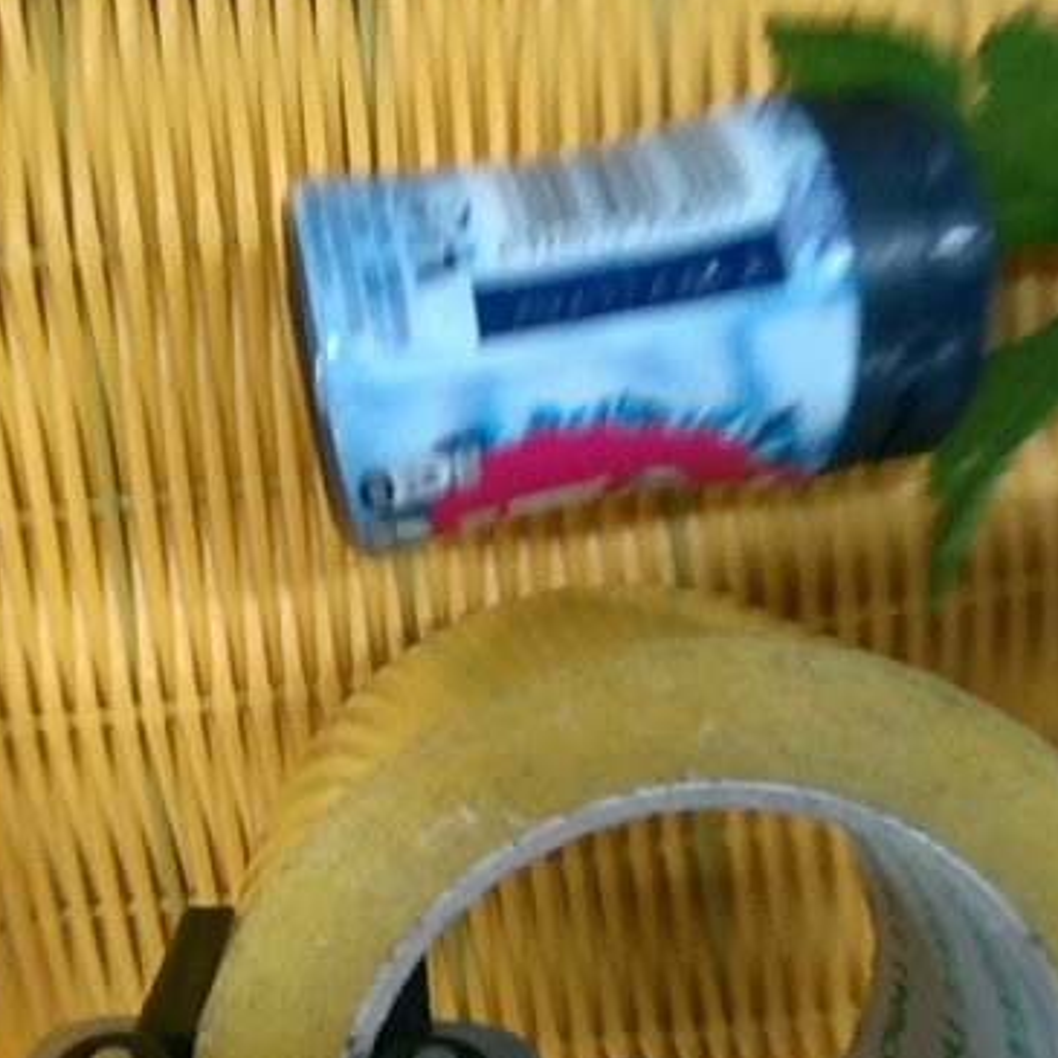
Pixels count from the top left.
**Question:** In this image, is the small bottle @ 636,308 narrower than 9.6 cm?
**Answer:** yes

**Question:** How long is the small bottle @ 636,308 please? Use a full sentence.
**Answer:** At its longest, the small bottle @ 636,308 measures roughly 7.9 cm.

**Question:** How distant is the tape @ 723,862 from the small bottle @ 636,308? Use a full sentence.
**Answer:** distance from the small bottle @ 636,308 to the tape @ 723,862 is roughly 10.1 cm

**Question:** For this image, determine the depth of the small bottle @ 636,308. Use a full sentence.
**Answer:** Measured from the camera, the small bottle @ 636,308 is 12.3 cm away.

